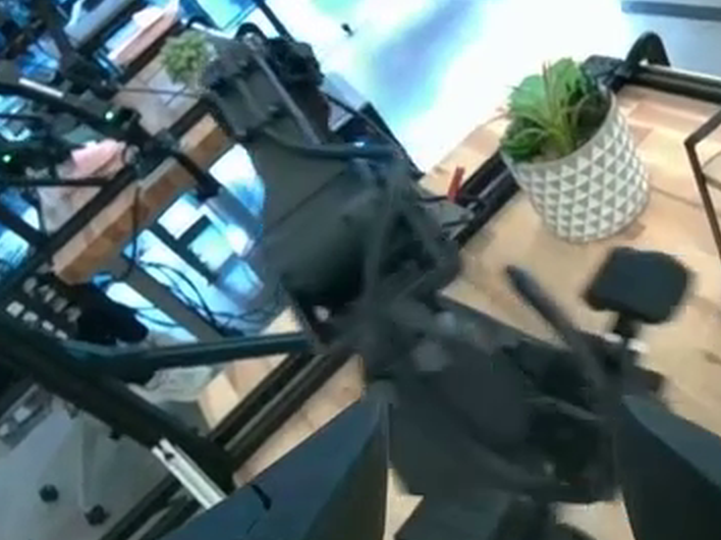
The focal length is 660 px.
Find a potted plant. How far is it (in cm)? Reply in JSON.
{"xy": [569, 149], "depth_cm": 67.4}
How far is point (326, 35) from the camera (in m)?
3.873
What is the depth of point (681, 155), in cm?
75.8
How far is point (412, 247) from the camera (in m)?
0.335
